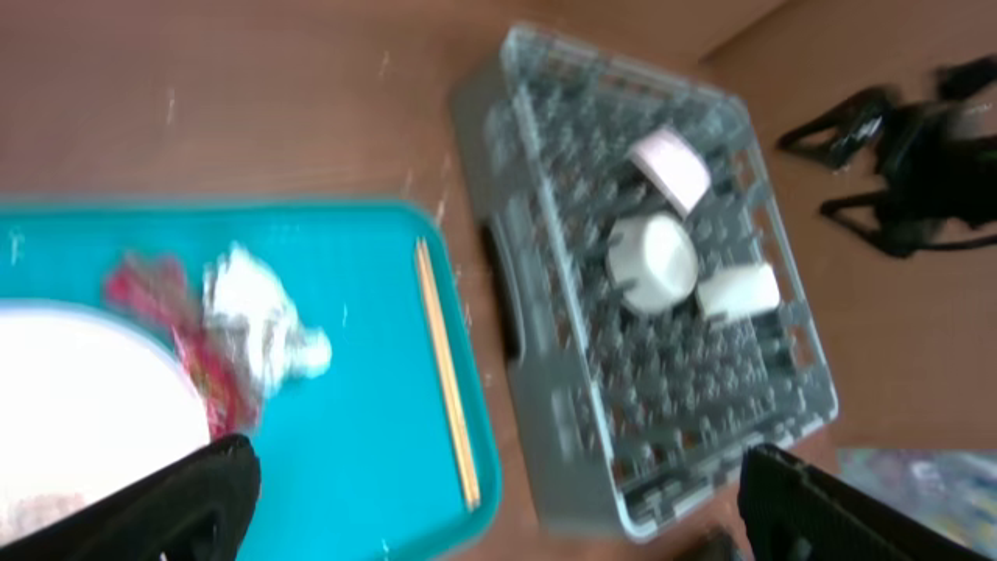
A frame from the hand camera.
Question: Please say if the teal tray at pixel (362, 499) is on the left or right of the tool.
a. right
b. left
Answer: b

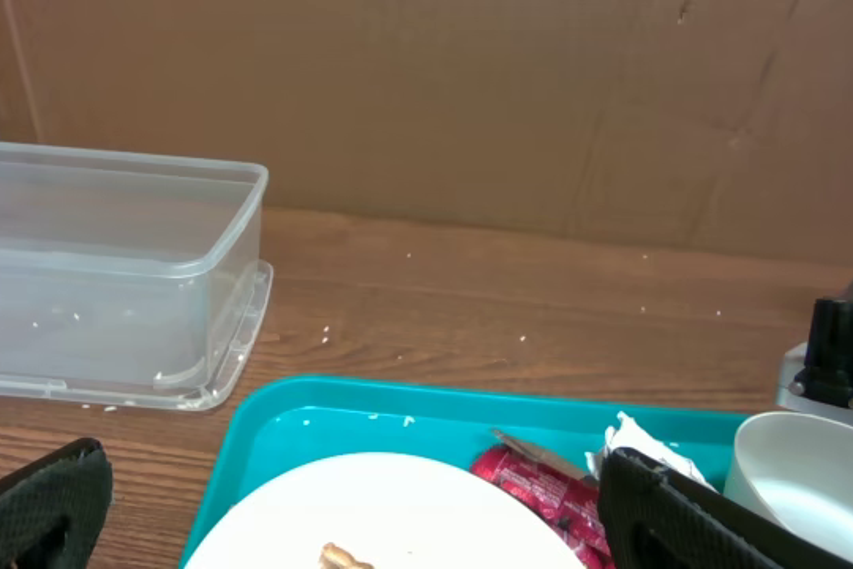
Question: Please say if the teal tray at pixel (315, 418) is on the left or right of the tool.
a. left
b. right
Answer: a

